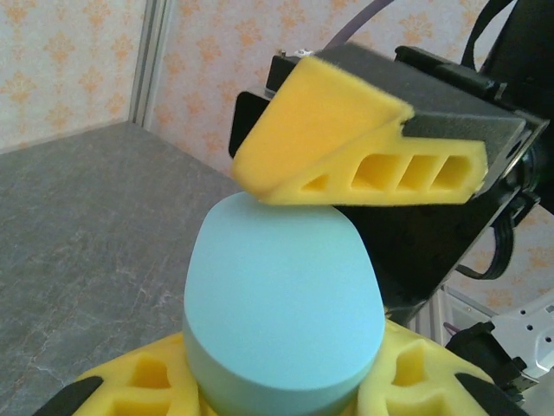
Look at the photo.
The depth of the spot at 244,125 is 17.8 cm.
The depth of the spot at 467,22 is 54.1 cm.
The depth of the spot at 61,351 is 35.2 cm.
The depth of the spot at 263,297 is 6.7 cm.
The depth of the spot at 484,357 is 39.5 cm.
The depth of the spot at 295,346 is 6.1 cm.
